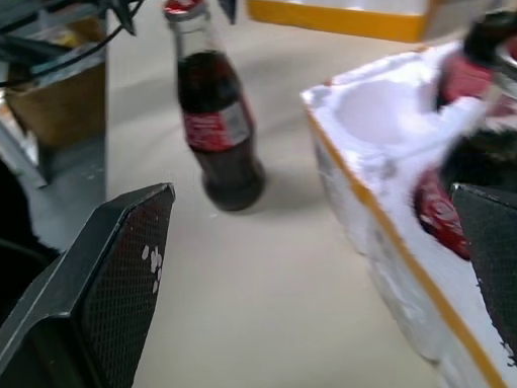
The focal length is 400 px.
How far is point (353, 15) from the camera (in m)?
0.49
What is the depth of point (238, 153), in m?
0.31
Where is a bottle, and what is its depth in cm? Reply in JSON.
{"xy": [217, 119], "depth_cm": 28.2}
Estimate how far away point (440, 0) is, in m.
0.50
